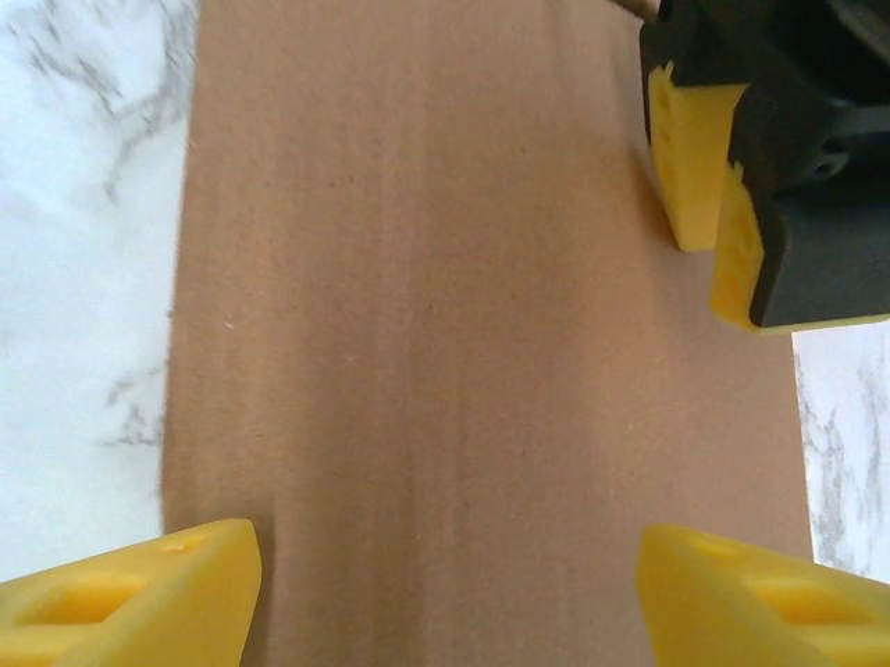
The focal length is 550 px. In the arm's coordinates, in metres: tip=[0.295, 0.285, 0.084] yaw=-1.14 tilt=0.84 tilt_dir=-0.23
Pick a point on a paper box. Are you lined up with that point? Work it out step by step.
Paper box: pixel (459, 306)
Where the gripper would land if it went straight down: (340, 519)
Gap right in the image ~ 0.030 m
Gap up in the image ~ 0.056 m
Image right, in the arm's axes = (cos(yaw), sin(yaw)) = (cos(-1.14), sin(-1.14)) = (0.418, -0.909)
Image up, in the arm's axes = (-sin(yaw), cos(yaw)) = (0.909, 0.418)
Move = gap right * image right + gap up * image up = 0.030 * (0.418, -0.909) + 0.056 * (0.909, 0.418) = (0.063, -0.004) m
Goal = tip + move = (0.295, 0.285) + (0.063, -0.004) = (0.358, 0.281) m
Distance to move = sqrt(0.063**2 + (-0.004)**2) = 0.063 m
Lined up (within 0.02 m)? 0.063 >= 0.02, so no
